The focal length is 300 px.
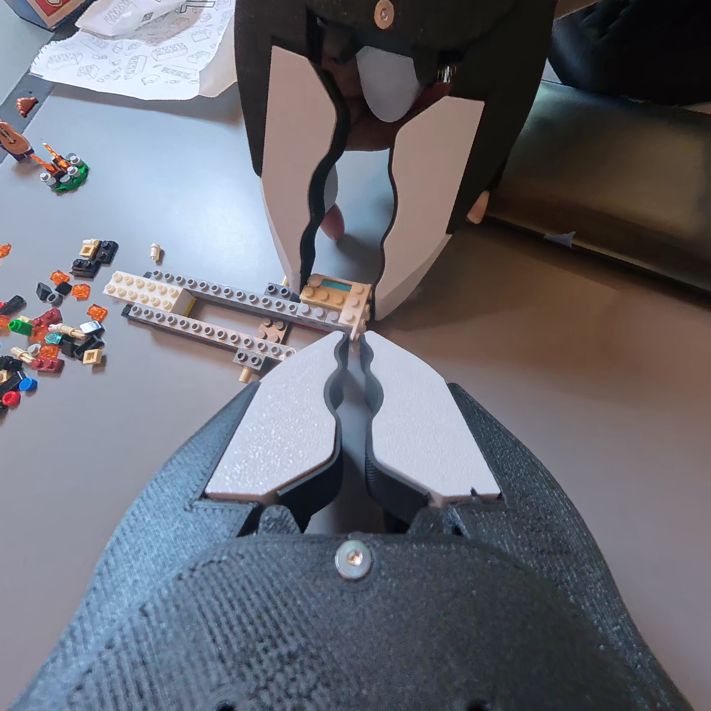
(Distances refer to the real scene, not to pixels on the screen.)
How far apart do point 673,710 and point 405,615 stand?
0.117 ft

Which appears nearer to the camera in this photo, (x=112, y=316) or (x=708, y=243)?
(x=708, y=243)

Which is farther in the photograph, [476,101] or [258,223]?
[258,223]

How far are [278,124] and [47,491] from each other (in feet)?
0.692

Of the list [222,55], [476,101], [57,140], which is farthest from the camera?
[57,140]

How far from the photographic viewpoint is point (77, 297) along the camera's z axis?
194mm

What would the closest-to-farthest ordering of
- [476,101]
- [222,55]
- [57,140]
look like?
[476,101] → [222,55] → [57,140]

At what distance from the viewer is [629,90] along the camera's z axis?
7.09 inches

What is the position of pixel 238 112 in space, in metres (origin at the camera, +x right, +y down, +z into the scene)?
(-0.091, -0.190, 0.233)

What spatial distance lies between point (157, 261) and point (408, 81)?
0.177m

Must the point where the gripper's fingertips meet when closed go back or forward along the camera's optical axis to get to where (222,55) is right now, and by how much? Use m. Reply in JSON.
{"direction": "forward", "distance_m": 0.075}

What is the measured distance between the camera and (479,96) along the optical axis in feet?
0.308

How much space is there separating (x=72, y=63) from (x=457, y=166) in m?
0.376

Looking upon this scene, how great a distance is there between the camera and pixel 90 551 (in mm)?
145

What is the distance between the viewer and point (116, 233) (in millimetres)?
209

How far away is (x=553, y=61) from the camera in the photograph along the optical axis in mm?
202

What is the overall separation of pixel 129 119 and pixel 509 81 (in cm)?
30.3

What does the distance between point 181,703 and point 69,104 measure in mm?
419

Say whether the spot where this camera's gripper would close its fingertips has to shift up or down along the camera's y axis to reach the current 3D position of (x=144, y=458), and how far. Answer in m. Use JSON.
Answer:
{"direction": "down", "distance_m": 0.063}

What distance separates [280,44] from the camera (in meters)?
0.099

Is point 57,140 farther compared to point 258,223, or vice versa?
point 57,140

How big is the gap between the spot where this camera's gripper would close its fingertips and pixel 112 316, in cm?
15.9

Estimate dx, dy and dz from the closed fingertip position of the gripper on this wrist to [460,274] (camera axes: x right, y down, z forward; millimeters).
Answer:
(59, -36, 23)

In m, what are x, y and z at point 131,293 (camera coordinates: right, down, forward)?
(-0.133, -0.037, 0.177)

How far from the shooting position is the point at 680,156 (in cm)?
15.4

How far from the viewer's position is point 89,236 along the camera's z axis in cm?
21.1

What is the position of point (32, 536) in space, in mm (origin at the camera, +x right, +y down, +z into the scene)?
(-162, 91, 150)
